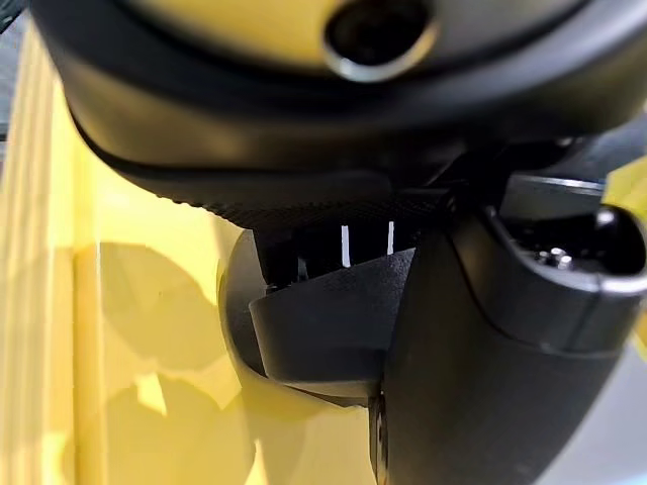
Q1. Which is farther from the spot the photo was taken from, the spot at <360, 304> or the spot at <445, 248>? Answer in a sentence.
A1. The spot at <360, 304>, it's more distant.

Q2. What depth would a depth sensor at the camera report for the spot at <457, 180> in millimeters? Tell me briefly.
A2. 69 millimeters from the camera.

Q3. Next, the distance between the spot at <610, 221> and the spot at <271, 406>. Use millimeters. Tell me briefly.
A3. Looks like 184 millimeters.

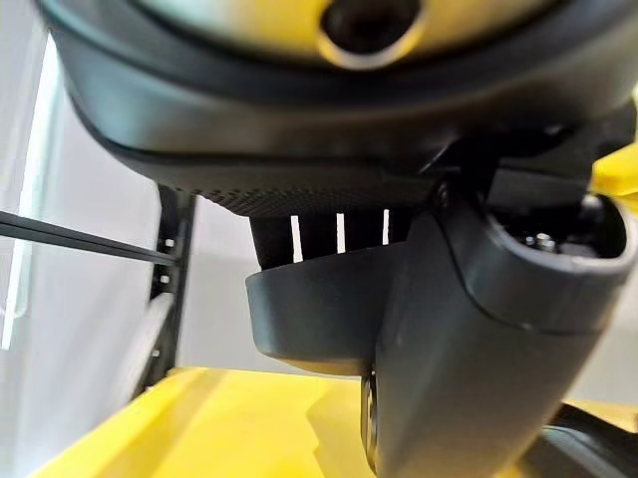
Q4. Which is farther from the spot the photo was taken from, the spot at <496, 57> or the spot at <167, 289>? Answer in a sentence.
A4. The spot at <167, 289>, it's more distant.

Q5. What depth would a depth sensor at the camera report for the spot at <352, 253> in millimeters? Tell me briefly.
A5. 99 millimeters from the camera.

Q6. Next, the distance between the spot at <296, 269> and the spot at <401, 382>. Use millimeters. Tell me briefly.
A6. Looks like 51 millimeters.

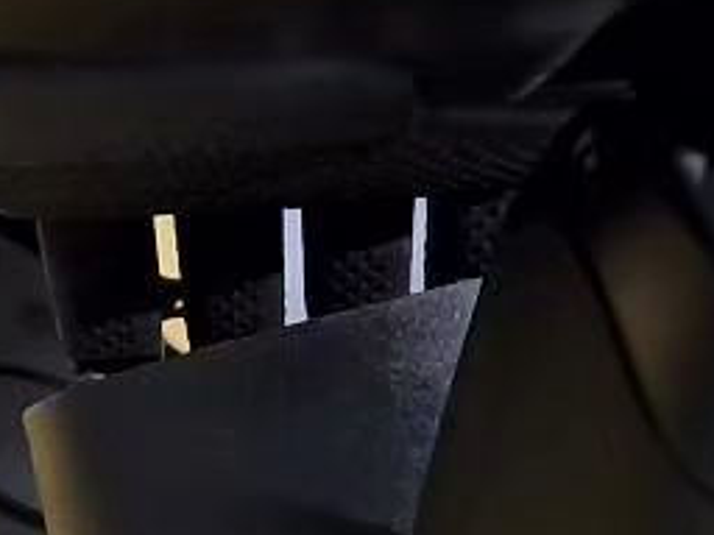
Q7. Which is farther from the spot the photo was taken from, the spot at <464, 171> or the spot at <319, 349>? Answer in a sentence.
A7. The spot at <319, 349>, it's more distant.

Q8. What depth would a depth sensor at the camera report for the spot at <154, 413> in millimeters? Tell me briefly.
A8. 112 millimeters from the camera.

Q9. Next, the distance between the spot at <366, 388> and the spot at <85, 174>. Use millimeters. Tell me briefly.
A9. Looks like 45 millimeters.

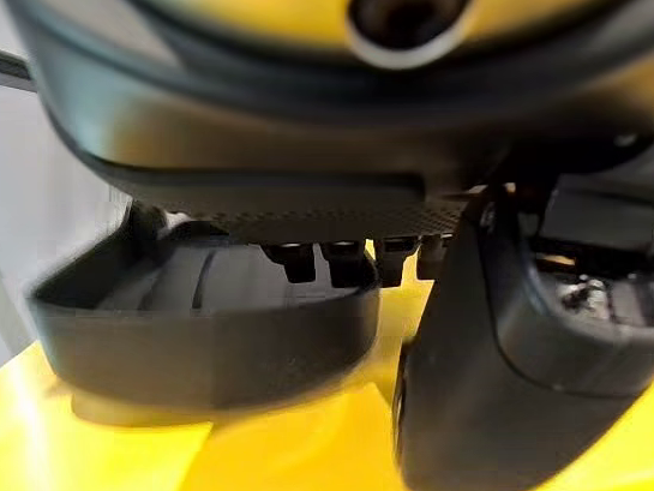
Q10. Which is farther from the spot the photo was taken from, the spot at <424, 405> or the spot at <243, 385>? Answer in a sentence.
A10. The spot at <243, 385>, it's more distant.

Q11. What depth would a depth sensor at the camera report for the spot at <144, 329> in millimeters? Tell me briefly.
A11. 103 millimeters from the camera.

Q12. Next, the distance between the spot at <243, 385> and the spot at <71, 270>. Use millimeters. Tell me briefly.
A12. Looks like 100 millimeters.

